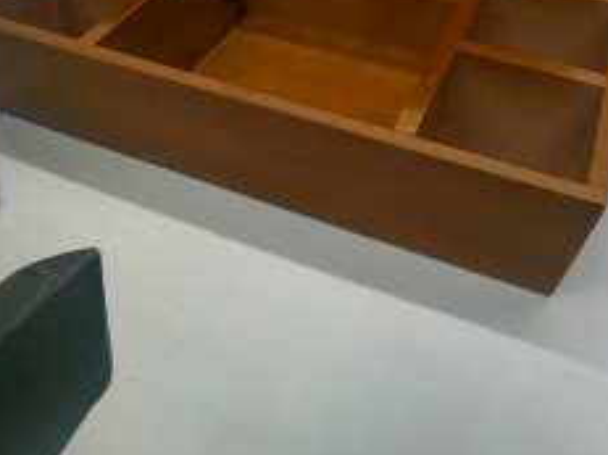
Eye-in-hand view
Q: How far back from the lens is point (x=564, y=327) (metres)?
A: 0.197 m
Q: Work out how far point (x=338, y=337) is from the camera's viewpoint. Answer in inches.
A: 7.7 in
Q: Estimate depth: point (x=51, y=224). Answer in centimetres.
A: 23.0 cm
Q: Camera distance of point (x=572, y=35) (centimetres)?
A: 25.7 cm
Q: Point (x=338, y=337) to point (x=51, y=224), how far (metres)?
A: 0.123 m
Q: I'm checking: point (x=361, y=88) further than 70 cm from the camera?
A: no
